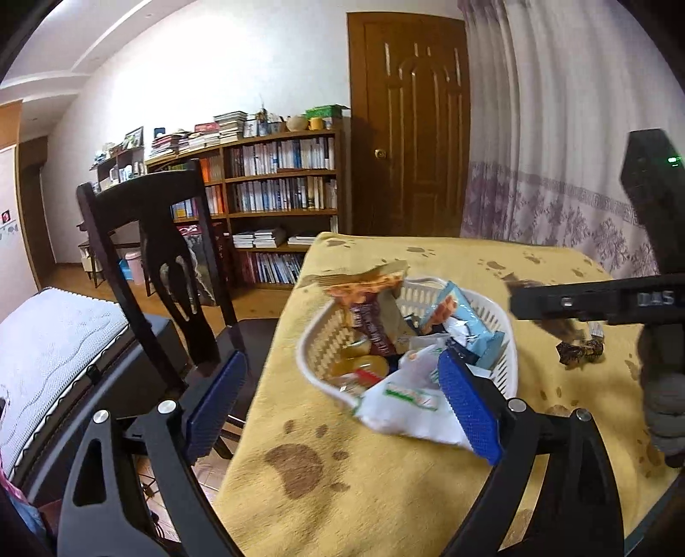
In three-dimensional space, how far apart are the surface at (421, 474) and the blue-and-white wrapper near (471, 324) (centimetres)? 13.9 centimetres
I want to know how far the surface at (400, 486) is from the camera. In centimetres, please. 14.1 centimetres
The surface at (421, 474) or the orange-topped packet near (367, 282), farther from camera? the orange-topped packet near (367, 282)
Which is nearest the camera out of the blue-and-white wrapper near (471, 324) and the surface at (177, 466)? the surface at (177, 466)
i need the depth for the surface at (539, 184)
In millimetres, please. 919 millimetres
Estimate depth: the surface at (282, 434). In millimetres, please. 173 millimetres
